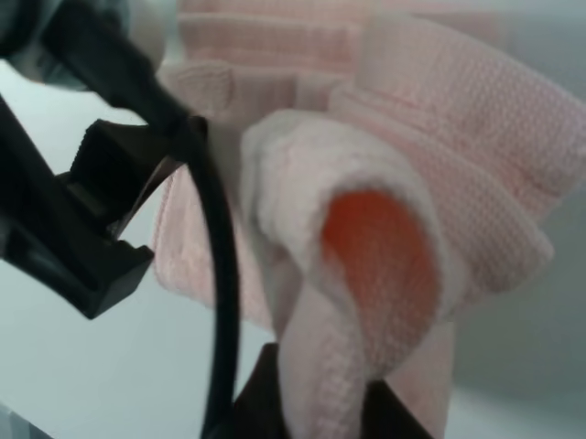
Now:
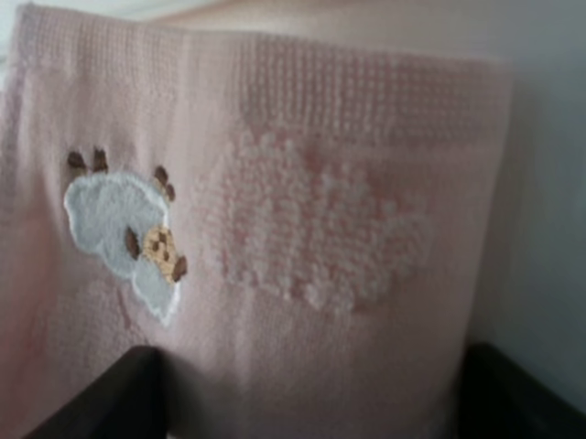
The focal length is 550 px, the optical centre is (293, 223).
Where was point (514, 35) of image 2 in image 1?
out of view
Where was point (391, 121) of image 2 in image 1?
out of view
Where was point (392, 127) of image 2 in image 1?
out of view
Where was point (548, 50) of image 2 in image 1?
out of view
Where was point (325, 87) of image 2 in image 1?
out of view
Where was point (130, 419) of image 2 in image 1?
on the gripper
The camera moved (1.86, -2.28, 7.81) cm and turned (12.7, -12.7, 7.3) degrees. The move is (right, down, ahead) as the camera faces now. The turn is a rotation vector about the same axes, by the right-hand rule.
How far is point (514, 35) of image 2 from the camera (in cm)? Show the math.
In image 1: out of view, so can't triangulate
Estimated depth ≈ 11.4 cm
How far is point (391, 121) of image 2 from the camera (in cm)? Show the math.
In image 1: out of view, so can't triangulate
Estimated depth ≈ 9.6 cm
